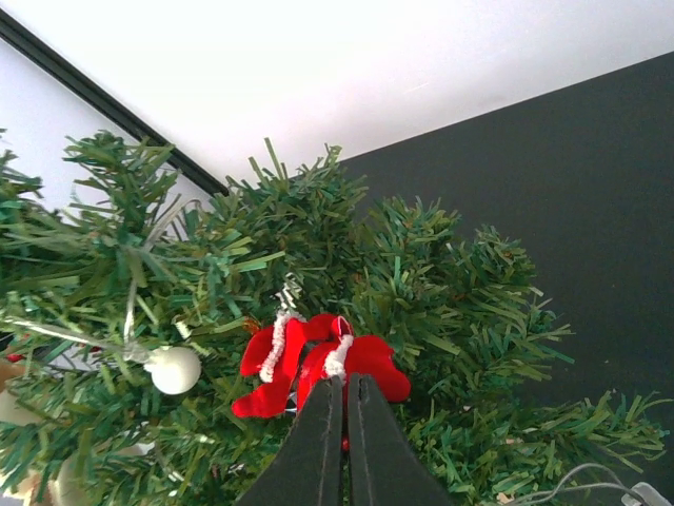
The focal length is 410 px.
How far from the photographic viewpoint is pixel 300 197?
0.156m

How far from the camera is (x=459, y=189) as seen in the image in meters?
0.548

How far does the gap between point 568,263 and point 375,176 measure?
1.147 ft

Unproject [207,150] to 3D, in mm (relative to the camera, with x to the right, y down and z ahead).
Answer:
(-262, -218, 864)

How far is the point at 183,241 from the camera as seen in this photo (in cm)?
12.5

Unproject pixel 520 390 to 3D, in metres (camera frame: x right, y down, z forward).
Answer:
(0.170, 0.123, 0.370)

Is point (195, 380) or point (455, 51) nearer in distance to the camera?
point (195, 380)

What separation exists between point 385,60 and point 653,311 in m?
0.434

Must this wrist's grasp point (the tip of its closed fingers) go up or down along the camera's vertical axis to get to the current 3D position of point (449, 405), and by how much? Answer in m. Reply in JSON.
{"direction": "down", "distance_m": 0.037}

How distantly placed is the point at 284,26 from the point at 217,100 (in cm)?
21.7

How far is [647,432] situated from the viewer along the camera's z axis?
7.36 inches

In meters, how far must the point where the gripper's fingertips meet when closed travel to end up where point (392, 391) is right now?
0.015

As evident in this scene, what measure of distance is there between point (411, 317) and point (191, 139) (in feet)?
2.690

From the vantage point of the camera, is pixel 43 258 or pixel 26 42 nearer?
pixel 43 258

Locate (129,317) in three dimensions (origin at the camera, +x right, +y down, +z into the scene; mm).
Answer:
(-61, 19, 122)

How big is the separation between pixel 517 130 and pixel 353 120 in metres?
0.259

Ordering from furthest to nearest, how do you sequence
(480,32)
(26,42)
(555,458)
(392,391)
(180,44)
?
(26,42) > (180,44) > (480,32) > (555,458) > (392,391)

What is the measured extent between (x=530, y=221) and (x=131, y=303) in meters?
0.439

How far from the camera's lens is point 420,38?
1.719 feet

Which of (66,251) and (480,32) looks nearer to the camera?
(66,251)

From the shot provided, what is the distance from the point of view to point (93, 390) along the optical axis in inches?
5.51

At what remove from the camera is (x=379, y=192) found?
2.151 ft

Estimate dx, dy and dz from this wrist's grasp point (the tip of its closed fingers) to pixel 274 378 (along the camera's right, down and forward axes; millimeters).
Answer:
(-18, -1, 12)

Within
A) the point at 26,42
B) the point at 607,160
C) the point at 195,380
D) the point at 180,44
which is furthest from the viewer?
the point at 26,42

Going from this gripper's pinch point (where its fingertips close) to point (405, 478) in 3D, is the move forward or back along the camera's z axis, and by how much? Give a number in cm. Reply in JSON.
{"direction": "back", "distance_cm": 4.2}

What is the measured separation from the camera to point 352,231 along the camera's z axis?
0.211 meters

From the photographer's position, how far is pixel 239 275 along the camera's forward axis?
4.95 inches
